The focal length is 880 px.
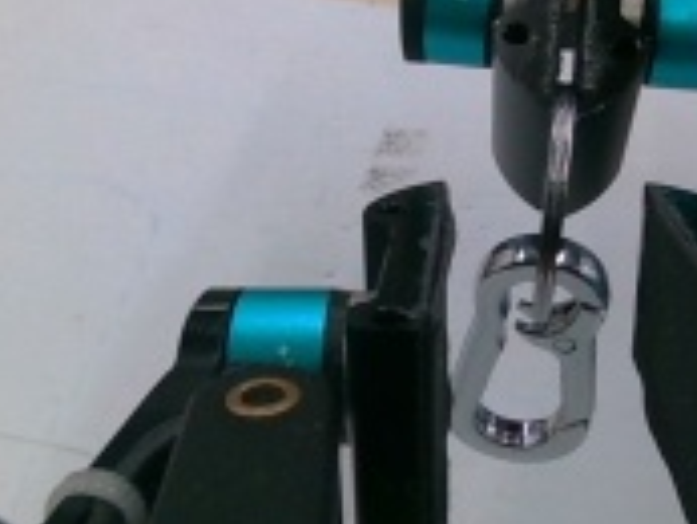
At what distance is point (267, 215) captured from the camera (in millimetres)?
402

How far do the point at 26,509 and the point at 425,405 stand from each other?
0.257 meters

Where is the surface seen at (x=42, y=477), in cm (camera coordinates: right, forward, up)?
(-10.1, 31.2, -7.2)

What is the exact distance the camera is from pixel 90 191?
1.351 feet

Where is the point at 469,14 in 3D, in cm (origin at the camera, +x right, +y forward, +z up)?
(1.8, 13.0, 3.8)

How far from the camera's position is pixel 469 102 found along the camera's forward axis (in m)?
0.467

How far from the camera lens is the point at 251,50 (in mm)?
495

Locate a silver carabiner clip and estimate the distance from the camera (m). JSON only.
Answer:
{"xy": [529, 372], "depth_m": 0.341}

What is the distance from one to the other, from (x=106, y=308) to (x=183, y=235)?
4.8cm

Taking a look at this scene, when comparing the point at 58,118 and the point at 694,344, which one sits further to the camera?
the point at 58,118

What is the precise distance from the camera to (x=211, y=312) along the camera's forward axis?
9.4 cm

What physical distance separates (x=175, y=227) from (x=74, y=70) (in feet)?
0.448

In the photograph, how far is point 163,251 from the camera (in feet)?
1.266

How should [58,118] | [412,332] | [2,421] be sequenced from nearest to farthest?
[412,332]
[2,421]
[58,118]

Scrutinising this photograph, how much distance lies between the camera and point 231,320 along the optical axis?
92mm

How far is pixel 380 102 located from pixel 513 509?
0.782 ft

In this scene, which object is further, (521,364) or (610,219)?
(610,219)

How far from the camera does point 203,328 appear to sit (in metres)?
0.092
